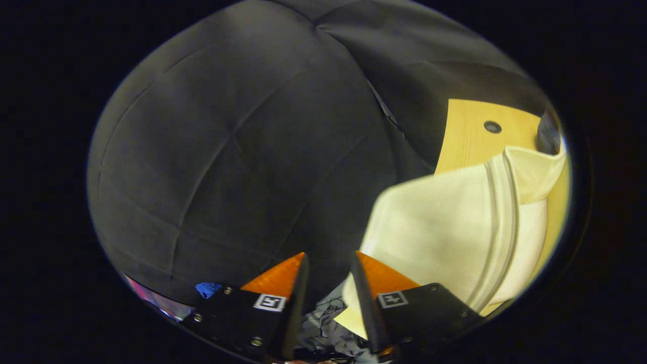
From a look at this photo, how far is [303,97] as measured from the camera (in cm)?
44.0

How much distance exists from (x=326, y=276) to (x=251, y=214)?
563mm

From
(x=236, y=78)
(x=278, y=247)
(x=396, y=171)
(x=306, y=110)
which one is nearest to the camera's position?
(x=236, y=78)

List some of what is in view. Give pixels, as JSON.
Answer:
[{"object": "yellow wooden table", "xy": [470, 136]}, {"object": "cream-white storage box", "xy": [445, 227]}]

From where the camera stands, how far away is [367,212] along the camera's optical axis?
2.542ft

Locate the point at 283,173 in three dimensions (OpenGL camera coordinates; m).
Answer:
(-0.137, 0.052, -0.491)

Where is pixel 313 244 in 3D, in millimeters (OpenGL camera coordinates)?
(-62, -264, -641)

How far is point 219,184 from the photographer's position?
0.379 m

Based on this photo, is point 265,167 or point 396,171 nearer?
point 265,167

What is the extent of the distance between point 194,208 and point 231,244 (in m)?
0.181

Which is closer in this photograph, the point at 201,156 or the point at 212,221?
the point at 201,156

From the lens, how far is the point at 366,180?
0.708 metres

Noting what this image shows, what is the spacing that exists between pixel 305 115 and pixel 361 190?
42.2 cm

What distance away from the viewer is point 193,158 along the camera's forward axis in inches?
12.33

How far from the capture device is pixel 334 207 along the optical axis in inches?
25.53

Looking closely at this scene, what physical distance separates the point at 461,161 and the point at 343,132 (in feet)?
1.346

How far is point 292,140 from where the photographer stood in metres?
0.474

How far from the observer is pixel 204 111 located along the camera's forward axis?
0.292 metres
